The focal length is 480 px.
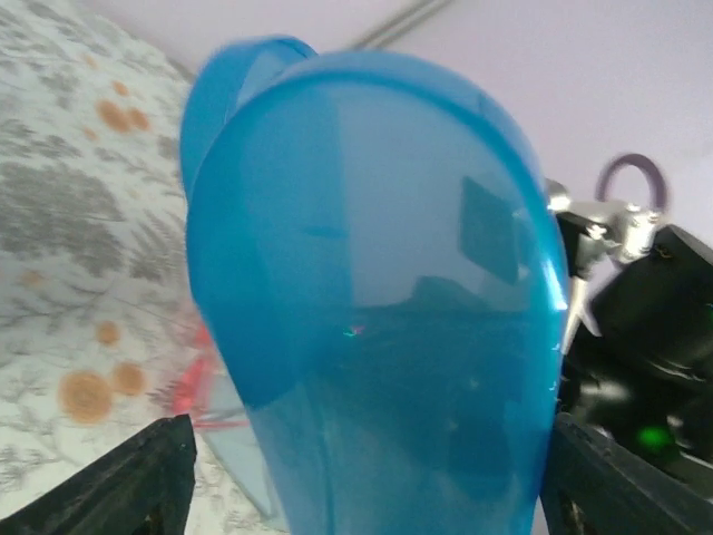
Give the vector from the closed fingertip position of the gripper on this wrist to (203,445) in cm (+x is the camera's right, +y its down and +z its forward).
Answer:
(-13.1, 11.6, 31.1)

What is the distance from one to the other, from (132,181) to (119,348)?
187 millimetres

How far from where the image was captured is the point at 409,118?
7.3 centimetres

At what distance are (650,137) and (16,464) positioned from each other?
819mm

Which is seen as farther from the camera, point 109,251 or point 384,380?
point 109,251

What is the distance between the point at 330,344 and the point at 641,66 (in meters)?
0.817

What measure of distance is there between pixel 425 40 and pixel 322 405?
85.3 centimetres

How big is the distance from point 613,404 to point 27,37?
1.824ft

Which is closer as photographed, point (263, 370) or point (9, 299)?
point (263, 370)

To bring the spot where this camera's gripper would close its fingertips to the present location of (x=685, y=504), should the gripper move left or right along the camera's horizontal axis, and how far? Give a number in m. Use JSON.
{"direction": "right", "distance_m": 0.039}

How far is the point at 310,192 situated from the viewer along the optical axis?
0.075m

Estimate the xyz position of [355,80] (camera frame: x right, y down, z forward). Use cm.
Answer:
(0.0, -2.8, 7.2)

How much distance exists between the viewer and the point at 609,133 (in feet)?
2.371

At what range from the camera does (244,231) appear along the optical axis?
0.078 meters

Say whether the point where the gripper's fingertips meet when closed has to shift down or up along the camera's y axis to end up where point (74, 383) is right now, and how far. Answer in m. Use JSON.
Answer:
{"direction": "down", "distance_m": 0.046}

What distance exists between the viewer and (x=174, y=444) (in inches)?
3.44

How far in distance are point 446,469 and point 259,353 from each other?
4.1 cm

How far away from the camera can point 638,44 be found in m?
0.709

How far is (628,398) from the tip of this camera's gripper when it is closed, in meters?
0.203

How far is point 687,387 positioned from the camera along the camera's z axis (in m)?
0.237

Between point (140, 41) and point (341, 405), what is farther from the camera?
point (140, 41)

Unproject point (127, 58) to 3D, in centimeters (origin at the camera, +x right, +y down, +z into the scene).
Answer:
(-27.7, -25.2, 57.6)

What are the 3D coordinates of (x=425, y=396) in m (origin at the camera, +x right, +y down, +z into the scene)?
(0.012, 0.023, 0.085)

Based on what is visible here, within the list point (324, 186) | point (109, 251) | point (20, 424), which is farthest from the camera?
point (109, 251)

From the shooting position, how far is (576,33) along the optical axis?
739mm

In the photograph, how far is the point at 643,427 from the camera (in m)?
0.246

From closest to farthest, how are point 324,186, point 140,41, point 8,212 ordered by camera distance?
point 324,186
point 8,212
point 140,41
